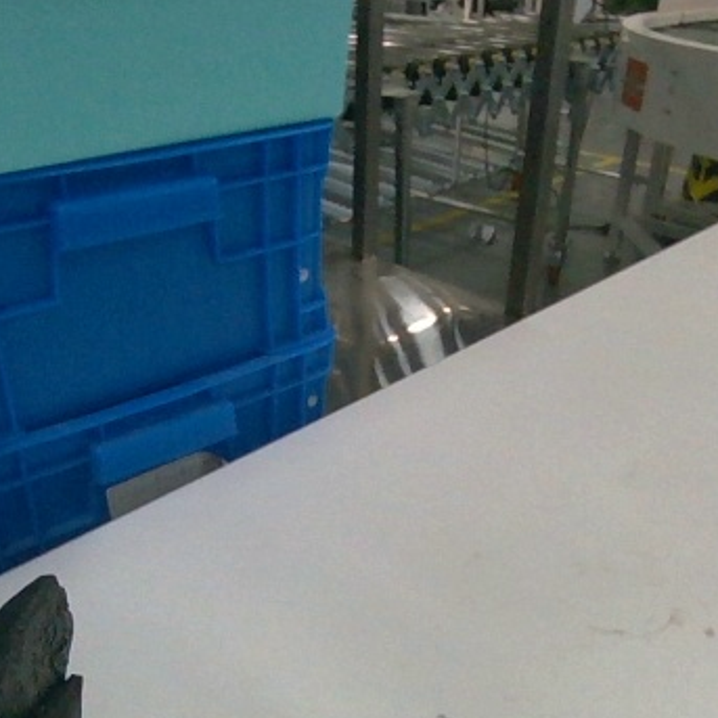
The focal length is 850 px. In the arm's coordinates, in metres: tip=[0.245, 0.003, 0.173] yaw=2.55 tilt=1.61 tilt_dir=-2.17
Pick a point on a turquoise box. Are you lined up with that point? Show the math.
Turquoise box: pixel (42, 53)
Where the gripper would land if it went straight down: below the image
Gap right in the image ~ -0.163 m
Gap up in the image ~ 0.388 m
Image right, in the arm's axes = (cos(yaw), sin(yaw)) = (cos(2.55), sin(2.55)) = (-0.830, 0.558)
Image up, in the arm's axes = (-sin(yaw), cos(yaw)) = (-0.558, -0.830)
Move = gap right * image right + gap up * image up = -0.163 * (-0.830, 0.558) + 0.388 * (-0.558, -0.830) = (-0.081, -0.413) m
New position = tip + move = (0.245, 0.003) + (-0.081, -0.413) = (0.164, -0.410) m
Length of the move = sqrt((-0.081)**2 + (-0.413)**2) = 0.421 m
Lined up (within 0.02 m)? 0.421 >= 0.02, so no
